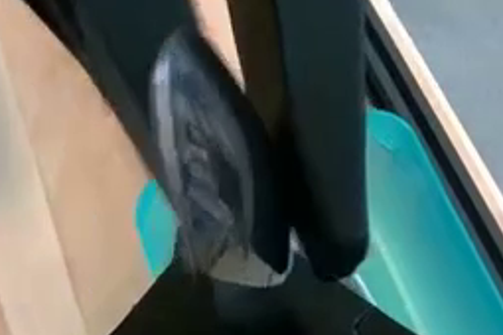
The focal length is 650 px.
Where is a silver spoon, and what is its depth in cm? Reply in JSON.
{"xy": [208, 166], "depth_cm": 6.5}
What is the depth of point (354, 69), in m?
0.066
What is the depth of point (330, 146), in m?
0.065
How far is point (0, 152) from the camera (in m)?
0.335
